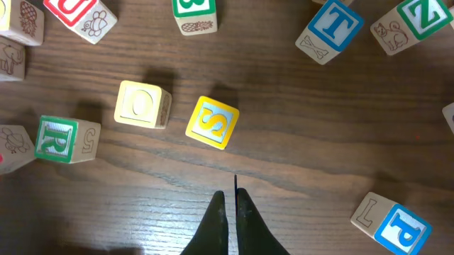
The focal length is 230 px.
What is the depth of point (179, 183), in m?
0.187
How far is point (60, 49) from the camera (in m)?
0.193
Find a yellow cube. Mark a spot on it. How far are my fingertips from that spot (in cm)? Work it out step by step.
Where the fingertips would meet: pixel (224, 210), depth ≈ 9.5 cm
Yellow cube: pixel (215, 116), depth ≈ 15.8 cm
Forward = object depth − fingertip depth = 15.8 − 9.5 = 6.3 cm
Right of the fingertips ≈ -0.6 cm
Down from the fingertips ≈ -4.2 cm
Total distance = √(forward² + right² + down²) = √(6.3² + (-0.6)² + (-4.2)²) = 7.6 cm
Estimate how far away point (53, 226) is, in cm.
18.7
